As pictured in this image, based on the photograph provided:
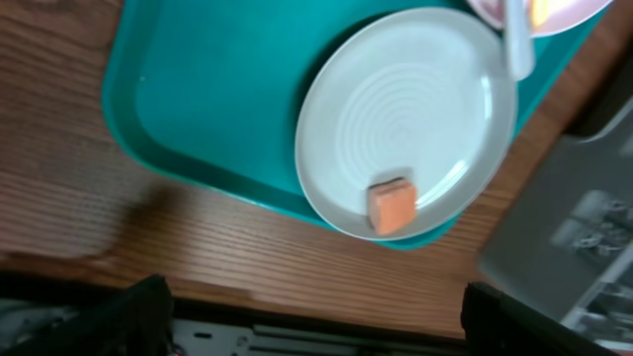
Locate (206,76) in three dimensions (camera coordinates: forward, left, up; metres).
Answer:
(0.215, 0.075, 0.069)

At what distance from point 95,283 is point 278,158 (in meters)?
0.18

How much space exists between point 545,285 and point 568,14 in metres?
0.23

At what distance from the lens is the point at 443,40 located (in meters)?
0.24

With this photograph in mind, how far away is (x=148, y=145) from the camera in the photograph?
8.63 inches

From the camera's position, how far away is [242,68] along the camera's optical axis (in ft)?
0.72

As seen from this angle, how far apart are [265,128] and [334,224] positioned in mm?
97

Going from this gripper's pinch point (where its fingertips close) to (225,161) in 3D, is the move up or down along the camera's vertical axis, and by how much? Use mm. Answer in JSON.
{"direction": "up", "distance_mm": 47}

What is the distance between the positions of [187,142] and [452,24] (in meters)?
0.21

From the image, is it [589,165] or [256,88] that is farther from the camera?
[589,165]

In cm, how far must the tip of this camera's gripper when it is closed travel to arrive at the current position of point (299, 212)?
16.8

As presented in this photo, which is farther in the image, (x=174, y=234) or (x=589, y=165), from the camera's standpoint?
(x=589, y=165)

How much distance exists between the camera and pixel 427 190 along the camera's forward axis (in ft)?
0.99

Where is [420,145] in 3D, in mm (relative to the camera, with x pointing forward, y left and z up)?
(278, -90, 29)

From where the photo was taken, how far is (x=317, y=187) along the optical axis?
26.7cm

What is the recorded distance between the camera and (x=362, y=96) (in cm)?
24.6

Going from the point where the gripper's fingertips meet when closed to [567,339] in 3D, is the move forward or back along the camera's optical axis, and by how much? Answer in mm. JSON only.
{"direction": "back", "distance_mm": 35}

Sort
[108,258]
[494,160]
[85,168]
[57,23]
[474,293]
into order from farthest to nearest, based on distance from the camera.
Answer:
[494,160] > [108,258] > [85,168] > [57,23] > [474,293]

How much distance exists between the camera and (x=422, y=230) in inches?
11.49

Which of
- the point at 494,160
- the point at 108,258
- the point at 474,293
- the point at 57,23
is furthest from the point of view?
the point at 494,160

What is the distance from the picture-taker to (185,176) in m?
0.23

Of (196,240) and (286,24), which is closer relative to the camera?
(286,24)

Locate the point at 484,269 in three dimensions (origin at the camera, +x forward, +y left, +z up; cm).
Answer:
(36.1, -18.8, -10.2)

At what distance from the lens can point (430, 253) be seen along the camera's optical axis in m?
0.35

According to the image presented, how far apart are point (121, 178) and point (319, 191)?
0.15 metres

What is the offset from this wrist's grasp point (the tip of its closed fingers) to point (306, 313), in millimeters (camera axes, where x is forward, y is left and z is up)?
(244, 11, -109)

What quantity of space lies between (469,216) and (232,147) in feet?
0.83
